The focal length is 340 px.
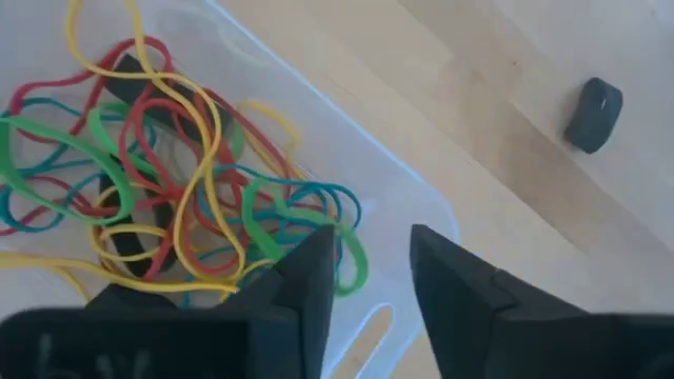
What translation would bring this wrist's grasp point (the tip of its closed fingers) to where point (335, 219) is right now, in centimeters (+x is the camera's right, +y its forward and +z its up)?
(-1.1, 7.6, 0.2)

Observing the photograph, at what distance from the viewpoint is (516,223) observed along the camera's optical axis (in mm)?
220

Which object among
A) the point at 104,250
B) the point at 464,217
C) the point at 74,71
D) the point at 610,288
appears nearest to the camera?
the point at 104,250

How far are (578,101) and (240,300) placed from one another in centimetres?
27.2

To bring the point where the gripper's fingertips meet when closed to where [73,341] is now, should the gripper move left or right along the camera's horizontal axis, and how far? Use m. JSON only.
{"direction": "left", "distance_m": 0.036}

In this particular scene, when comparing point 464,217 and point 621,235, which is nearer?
point 464,217

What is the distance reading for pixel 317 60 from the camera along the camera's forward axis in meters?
0.198

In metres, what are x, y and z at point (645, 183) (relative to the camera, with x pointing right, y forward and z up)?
(0.226, 0.247, 0.003)

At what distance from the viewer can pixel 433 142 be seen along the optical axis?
211 mm

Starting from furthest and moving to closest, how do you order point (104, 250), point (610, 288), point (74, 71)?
point (610, 288)
point (74, 71)
point (104, 250)

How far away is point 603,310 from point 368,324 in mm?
169

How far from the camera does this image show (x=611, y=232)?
0.237 metres

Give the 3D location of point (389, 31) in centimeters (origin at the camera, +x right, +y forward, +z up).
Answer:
(3.3, 21.0, 9.7)

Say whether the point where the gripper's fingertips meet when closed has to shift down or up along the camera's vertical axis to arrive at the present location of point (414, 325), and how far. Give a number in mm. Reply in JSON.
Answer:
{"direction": "down", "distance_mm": 62}

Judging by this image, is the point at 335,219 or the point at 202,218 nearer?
the point at 202,218

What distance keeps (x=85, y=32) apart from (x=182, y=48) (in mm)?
46

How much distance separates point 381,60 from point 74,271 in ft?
0.648

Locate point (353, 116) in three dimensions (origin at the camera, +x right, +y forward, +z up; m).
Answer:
(0.011, 0.201, 0.042)

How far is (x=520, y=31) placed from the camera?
0.232 metres

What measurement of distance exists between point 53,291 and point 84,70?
109 millimetres

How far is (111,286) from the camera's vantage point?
14.2cm

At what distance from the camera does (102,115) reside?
154 mm

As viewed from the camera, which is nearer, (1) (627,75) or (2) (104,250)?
(2) (104,250)

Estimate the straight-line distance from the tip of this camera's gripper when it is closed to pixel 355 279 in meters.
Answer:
0.090

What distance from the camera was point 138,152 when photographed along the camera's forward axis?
0.501 ft

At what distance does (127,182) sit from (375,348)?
15.4 cm

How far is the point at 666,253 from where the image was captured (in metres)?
0.246
